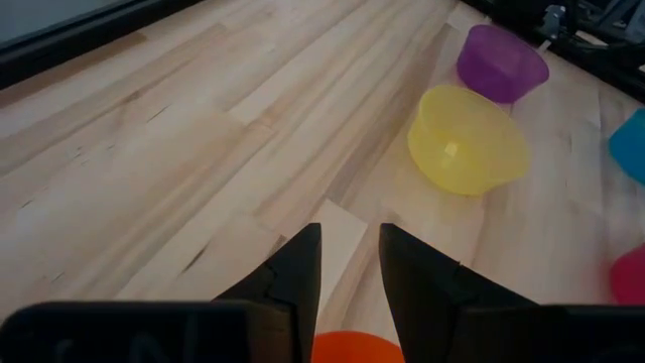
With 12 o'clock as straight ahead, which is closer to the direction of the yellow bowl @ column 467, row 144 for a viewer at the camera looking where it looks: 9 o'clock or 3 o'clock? 3 o'clock.
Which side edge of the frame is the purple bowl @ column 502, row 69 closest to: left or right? Right.
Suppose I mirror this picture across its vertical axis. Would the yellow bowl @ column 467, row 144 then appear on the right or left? Left.
